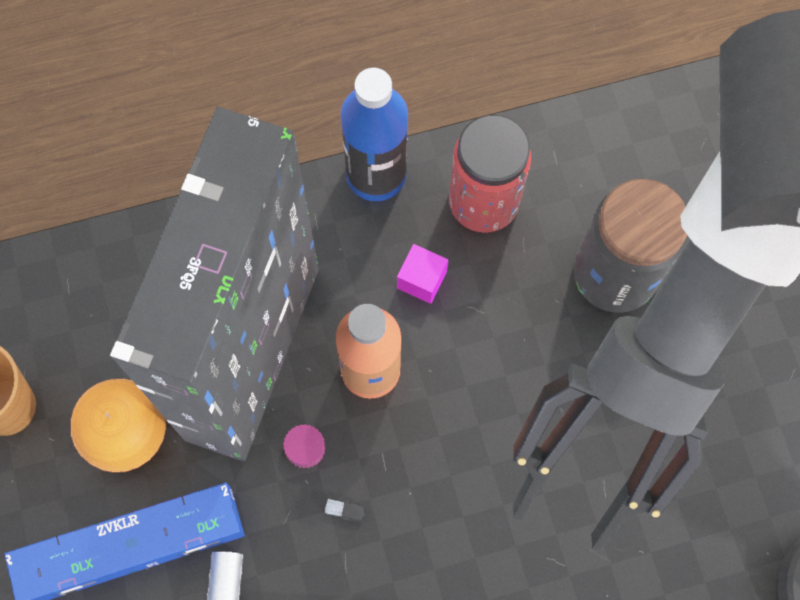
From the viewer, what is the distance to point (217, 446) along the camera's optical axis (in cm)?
106.7

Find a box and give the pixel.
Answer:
(224, 286)

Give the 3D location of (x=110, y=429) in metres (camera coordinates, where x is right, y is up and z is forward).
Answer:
(-0.243, -0.109, 1.038)

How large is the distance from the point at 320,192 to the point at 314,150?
74.8 centimetres

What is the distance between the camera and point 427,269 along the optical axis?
3.681 feet

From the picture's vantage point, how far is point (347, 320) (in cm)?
101.3

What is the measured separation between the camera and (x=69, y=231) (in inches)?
45.97

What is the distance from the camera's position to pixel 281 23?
6.495ft

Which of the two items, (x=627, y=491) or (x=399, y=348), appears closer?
(x=627, y=491)

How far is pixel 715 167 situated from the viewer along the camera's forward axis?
0.64 m

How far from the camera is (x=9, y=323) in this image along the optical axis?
1141 mm

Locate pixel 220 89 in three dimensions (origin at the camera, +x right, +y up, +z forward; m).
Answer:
(-0.283, 0.331, 1.945)

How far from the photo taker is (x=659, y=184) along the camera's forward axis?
102.9 cm

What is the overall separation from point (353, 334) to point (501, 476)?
0.725ft

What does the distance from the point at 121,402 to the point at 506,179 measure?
0.38m

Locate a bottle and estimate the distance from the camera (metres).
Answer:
[375,137], 1.048 metres

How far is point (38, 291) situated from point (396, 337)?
0.36 meters

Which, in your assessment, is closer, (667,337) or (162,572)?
(667,337)
